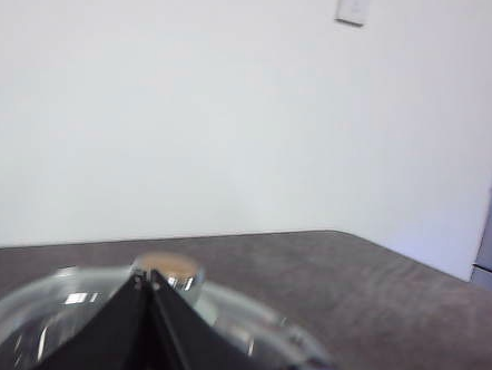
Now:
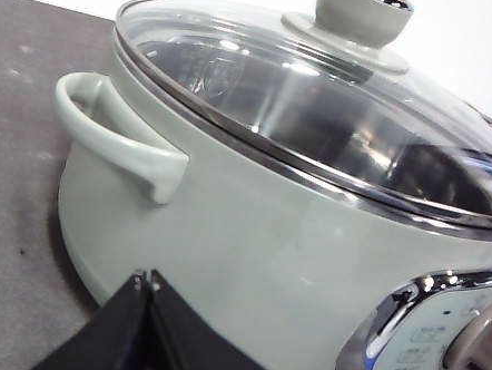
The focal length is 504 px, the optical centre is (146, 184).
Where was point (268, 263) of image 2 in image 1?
out of view
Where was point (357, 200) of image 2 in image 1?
out of view
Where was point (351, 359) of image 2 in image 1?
out of view
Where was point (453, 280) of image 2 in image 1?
out of view
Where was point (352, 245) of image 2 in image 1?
out of view
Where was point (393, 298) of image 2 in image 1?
out of view
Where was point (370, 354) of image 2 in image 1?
out of view
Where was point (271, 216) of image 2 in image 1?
out of view
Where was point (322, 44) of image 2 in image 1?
hidden
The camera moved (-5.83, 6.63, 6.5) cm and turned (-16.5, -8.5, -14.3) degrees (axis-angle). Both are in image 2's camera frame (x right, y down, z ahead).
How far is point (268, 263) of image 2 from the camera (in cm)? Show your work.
Match in image 1: out of view, so can't triangulate
Depth by eye ≈ 19.7 cm
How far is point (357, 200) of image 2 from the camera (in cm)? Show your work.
Match in image 1: out of view, so can't triangulate
Depth by eye ≈ 17.9 cm
